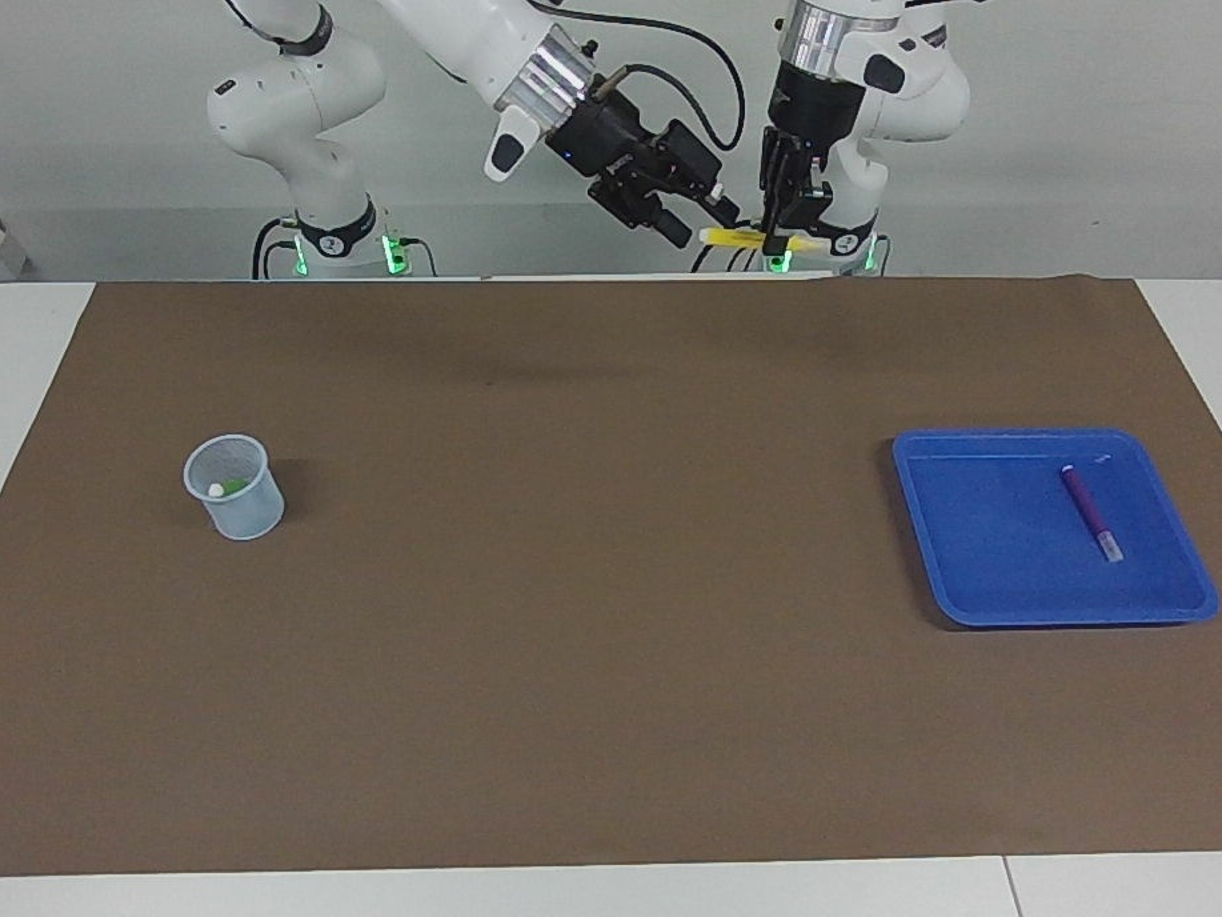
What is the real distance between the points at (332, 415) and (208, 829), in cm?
50.7
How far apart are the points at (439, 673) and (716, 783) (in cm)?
31.3
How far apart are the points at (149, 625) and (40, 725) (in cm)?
13.5
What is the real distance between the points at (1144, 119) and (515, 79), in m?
1.744
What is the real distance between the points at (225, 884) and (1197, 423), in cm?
128.9
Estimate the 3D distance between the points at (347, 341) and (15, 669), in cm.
55.2
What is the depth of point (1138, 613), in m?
0.923
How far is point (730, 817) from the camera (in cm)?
81.0
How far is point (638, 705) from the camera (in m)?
0.876
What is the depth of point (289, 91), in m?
1.079
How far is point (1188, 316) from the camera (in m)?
1.229
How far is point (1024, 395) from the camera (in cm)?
112.9
